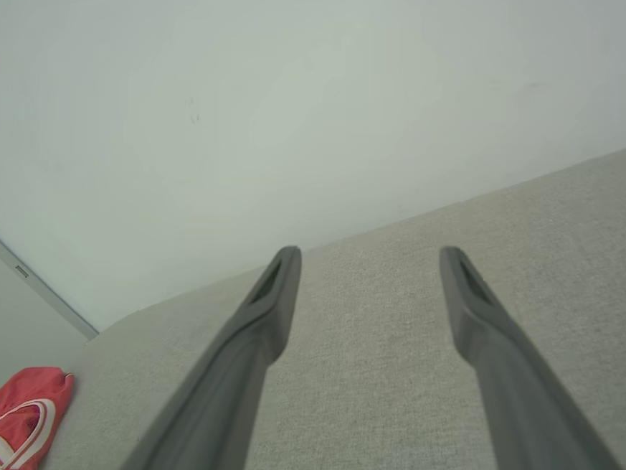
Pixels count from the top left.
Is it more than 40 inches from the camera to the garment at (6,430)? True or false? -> false
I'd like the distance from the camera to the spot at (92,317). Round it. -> 1.09 meters
